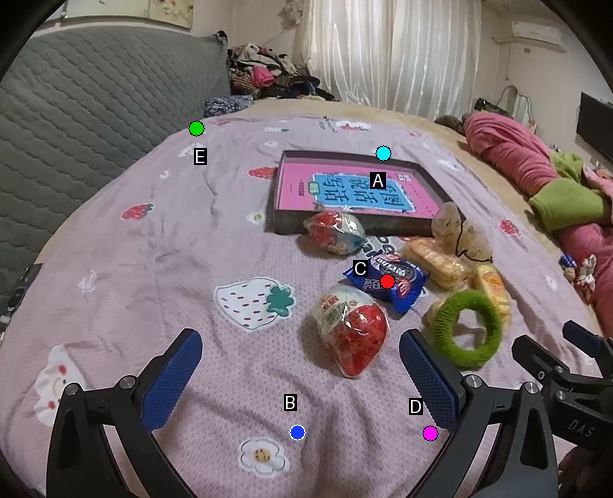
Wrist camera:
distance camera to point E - 26.1 inches
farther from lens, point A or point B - point A
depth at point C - 8.7 inches
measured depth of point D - 5.0 inches
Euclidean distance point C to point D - 5.9 inches
